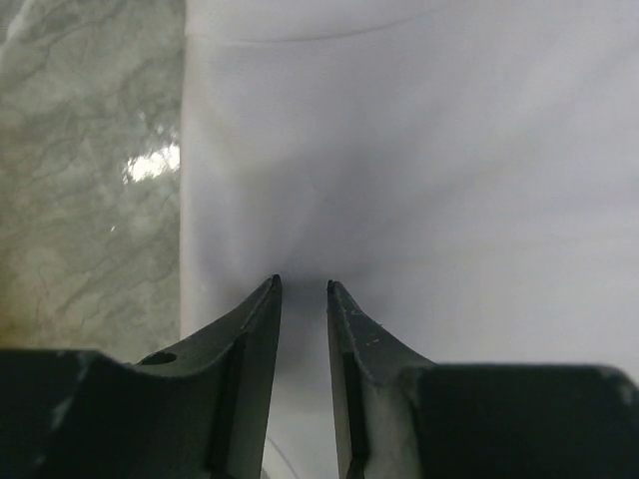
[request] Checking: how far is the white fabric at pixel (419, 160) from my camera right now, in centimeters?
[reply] roughly 14 cm
